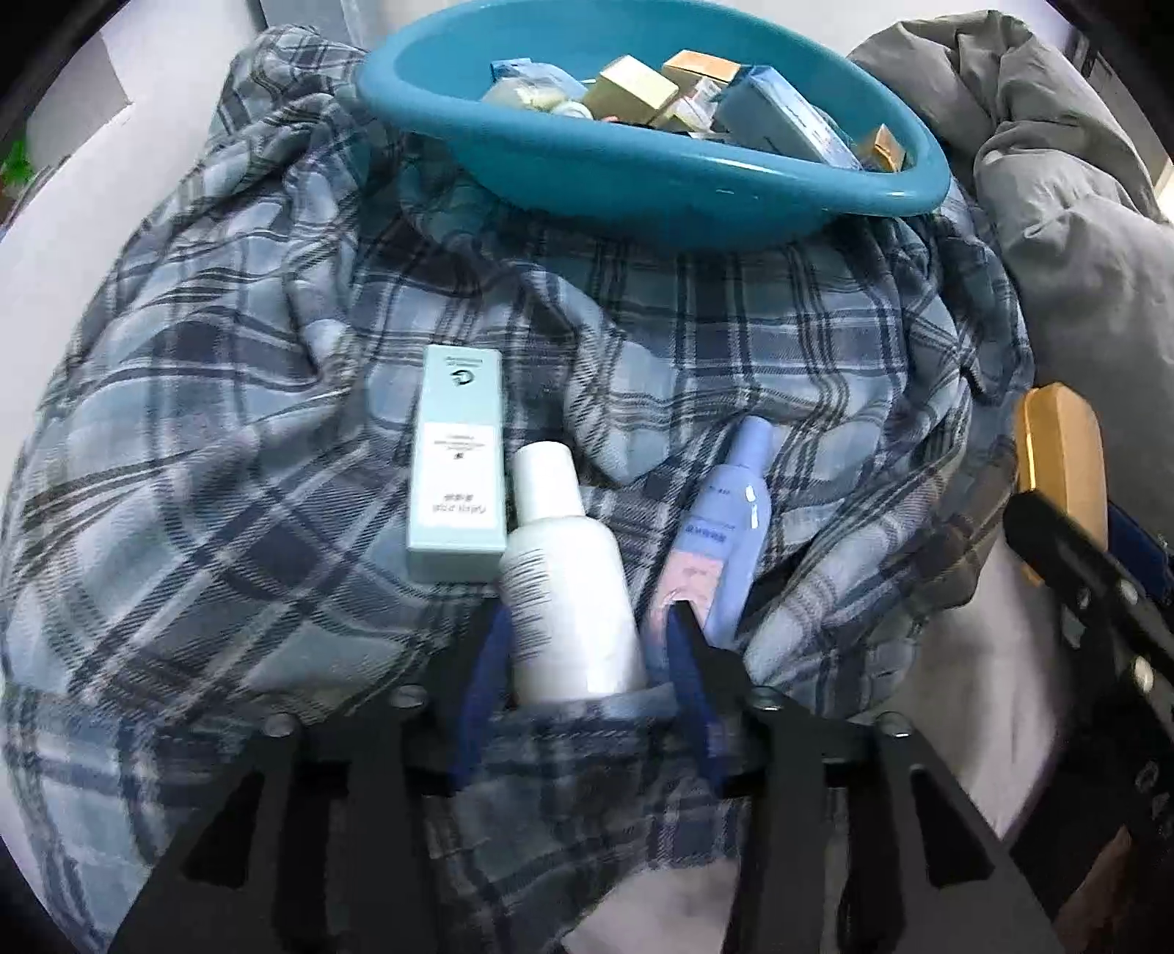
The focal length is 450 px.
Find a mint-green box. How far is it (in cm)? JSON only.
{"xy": [459, 456], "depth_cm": 13.2}
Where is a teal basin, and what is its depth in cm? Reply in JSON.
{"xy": [660, 191], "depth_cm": 14.4}
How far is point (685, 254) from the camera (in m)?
0.20
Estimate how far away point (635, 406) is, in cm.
16.3
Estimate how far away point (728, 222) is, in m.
0.16
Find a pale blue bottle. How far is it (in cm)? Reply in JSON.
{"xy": [726, 529], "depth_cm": 14.4}
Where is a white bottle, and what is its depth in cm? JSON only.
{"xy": [557, 529], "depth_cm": 12.7}
